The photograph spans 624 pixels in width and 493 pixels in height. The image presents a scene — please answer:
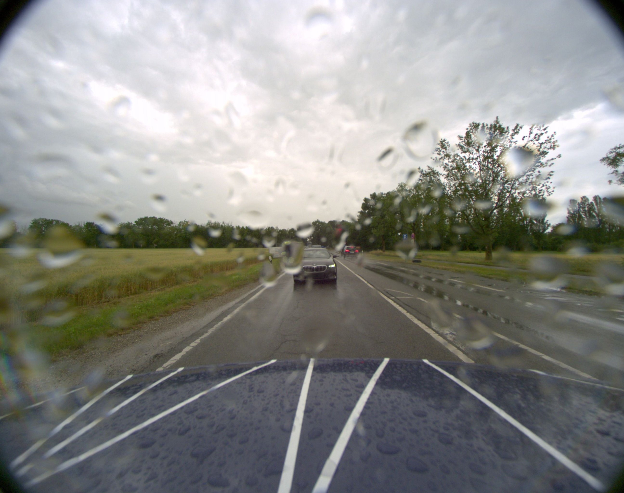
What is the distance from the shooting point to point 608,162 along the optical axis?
425 inches

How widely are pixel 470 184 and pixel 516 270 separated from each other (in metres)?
7.62

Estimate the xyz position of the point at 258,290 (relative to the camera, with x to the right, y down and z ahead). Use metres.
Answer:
(-2.19, 1.65, 8.70)

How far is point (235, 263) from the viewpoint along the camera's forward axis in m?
19.7

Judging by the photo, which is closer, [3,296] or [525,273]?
[3,296]

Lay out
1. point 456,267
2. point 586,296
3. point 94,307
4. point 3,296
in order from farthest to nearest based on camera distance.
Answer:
1. point 456,267
2. point 586,296
3. point 94,307
4. point 3,296

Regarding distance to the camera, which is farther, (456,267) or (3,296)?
(456,267)

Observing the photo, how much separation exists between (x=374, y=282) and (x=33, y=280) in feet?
40.4

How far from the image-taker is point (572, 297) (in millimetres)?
7447

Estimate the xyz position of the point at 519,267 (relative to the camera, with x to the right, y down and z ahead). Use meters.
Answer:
(16.17, 1.43, 17.16)

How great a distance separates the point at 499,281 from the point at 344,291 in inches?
384

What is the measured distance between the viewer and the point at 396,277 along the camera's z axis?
11195 millimetres

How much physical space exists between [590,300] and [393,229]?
115 feet

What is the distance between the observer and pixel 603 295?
7820 mm

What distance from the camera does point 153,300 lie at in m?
7.75

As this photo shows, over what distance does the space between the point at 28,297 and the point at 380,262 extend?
22.2 meters

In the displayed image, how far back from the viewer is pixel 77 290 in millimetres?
6643

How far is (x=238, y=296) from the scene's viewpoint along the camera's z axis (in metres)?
7.62

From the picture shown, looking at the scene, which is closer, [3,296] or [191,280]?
[3,296]

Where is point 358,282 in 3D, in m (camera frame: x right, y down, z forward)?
(2.02, 1.48, 9.87)

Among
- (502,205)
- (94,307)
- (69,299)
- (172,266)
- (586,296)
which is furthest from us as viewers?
(502,205)

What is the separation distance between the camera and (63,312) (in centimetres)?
640

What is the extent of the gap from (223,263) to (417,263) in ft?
57.0
